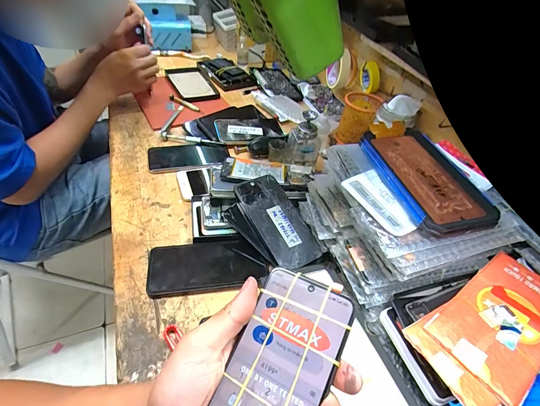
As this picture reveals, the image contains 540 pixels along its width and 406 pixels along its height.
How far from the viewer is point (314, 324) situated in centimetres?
22.2

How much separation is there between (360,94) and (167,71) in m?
0.492

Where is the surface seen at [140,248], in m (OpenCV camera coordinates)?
(-0.187, 0.065, 0.436)

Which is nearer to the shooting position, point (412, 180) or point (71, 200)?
point (412, 180)

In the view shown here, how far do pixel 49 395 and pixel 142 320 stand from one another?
119 millimetres

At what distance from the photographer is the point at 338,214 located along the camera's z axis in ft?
1.336

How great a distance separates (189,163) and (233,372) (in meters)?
0.419

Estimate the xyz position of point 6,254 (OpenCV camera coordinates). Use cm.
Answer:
(-54.3, 10.6, 62.4)

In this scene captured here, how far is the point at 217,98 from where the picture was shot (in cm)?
74.1

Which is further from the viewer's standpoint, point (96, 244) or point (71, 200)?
point (96, 244)

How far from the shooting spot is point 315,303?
0.748 feet

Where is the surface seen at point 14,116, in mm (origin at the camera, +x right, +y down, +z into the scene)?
(-429, -145, 508)

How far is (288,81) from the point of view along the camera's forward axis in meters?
0.818

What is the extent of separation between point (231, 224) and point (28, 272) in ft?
1.858

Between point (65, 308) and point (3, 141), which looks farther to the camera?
point (65, 308)

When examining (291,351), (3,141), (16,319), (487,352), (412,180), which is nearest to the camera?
(291,351)

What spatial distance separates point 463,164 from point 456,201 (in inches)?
4.23

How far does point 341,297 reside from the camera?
226 millimetres

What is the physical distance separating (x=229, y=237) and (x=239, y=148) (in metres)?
0.230

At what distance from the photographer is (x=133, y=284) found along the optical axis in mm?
398

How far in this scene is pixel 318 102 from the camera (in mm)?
768

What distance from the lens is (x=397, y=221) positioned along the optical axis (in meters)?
0.331

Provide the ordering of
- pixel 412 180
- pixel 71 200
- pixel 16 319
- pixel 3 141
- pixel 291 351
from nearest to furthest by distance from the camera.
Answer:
pixel 291 351
pixel 412 180
pixel 3 141
pixel 71 200
pixel 16 319
